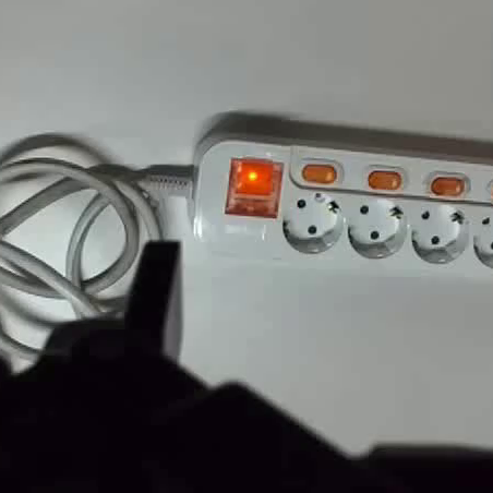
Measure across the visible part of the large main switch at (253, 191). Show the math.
Real size: about 3.6 cm
Edges: (251, 216), (257, 159)
Apparent size = sqrt((257 - 251)^2 + (216 - 159)^2) = 57 px
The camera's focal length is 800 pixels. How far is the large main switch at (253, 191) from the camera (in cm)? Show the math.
Distance = focal length * real size / apparent size = 800 * 3.6 / 57 = 50.5 cm
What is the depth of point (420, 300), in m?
0.564
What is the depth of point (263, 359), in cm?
55.6
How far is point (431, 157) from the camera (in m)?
0.510
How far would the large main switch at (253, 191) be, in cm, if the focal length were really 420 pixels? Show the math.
Distance = focal length * real size / apparent size = 420 * 3.6 / 57 = 26.5 cm
